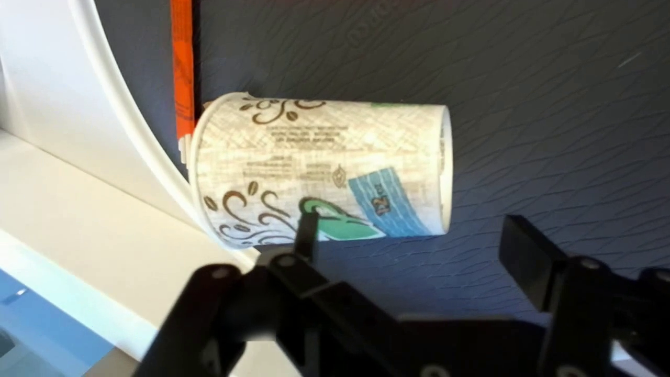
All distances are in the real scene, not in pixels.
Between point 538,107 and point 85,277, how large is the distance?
0.360 m

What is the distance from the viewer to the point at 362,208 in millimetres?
165

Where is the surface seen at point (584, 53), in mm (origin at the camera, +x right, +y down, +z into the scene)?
(103, -57, 161)

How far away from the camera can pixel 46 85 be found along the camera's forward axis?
1.238ft

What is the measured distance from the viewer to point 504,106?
0.606 ft

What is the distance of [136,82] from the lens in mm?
286

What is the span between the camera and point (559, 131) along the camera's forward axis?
7.06 inches

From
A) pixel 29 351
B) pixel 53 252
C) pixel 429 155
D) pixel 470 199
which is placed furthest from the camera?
pixel 29 351

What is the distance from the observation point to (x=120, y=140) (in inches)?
14.16

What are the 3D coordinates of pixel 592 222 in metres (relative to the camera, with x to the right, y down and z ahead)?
(0.128, 0.016, 0.193)

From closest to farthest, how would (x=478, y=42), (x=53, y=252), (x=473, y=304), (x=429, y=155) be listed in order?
(x=429, y=155) → (x=478, y=42) → (x=473, y=304) → (x=53, y=252)

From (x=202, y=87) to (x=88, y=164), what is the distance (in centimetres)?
23.6

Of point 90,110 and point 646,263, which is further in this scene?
point 90,110

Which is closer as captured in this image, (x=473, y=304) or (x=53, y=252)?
(x=473, y=304)

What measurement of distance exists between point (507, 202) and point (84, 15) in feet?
0.997

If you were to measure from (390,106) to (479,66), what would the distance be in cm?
4.7

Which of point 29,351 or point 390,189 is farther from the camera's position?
point 29,351

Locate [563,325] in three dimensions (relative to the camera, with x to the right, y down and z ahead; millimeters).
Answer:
(49, 30, 84)

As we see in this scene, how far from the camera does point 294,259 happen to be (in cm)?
11.8

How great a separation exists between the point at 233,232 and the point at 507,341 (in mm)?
138

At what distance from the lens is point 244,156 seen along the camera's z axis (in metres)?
0.173

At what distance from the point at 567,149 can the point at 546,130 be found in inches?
0.53

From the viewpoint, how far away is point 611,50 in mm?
156
